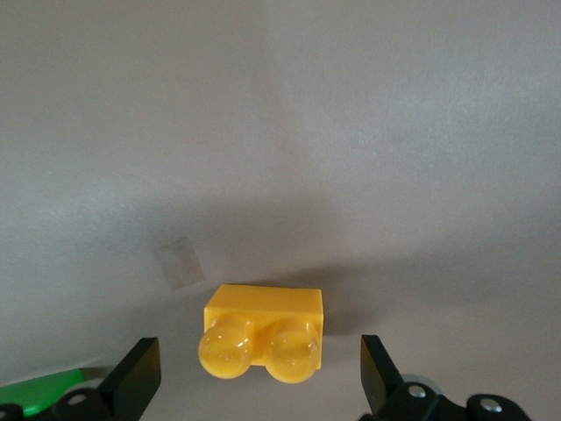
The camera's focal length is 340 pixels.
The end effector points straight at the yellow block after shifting 0.3 centimeters to the right and 0.4 centimeters up.
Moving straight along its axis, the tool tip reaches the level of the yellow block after 1.0 centimeters.
